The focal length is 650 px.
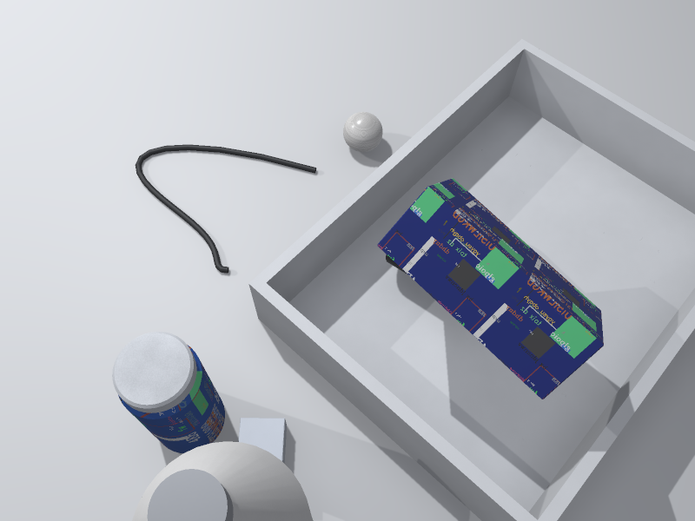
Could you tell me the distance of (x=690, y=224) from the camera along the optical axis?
674 millimetres

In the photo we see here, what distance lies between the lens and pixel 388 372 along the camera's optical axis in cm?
59.5

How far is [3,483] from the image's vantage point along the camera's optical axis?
21.57 inches

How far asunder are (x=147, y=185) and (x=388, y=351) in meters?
0.309

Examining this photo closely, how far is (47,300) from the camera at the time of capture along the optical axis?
2.063 feet

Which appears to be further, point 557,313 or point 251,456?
point 557,313

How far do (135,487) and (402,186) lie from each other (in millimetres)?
375

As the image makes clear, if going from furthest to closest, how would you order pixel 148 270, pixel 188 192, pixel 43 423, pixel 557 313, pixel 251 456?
pixel 188 192, pixel 148 270, pixel 43 423, pixel 557 313, pixel 251 456

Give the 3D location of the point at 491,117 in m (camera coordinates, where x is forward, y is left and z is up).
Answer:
(0.740, -0.163, 0.162)

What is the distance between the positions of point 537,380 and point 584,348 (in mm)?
41

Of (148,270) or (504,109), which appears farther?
(504,109)

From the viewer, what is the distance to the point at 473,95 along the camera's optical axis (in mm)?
664

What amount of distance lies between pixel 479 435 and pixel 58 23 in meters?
0.694

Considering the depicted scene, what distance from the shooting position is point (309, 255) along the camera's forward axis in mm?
594

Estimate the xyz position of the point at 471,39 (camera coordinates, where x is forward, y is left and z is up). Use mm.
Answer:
(804, -152, 272)

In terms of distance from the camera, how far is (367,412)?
563 mm

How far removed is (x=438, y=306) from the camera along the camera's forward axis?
0.627 meters
